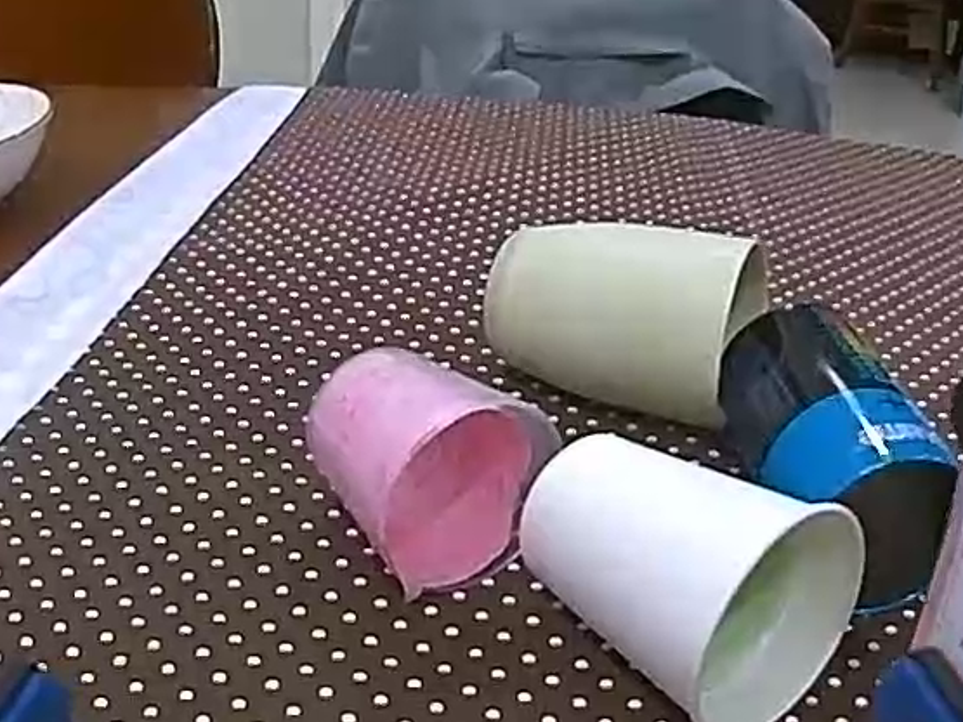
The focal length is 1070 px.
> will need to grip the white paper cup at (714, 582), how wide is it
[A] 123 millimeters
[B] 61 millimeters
B
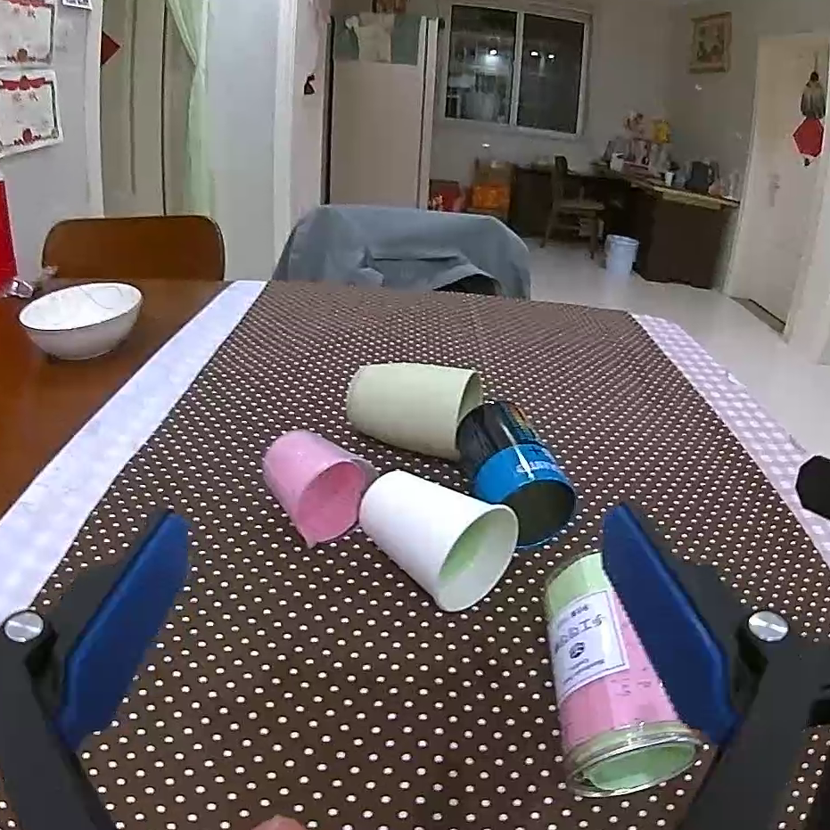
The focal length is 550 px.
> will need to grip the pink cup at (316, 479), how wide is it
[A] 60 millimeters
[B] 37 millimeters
A
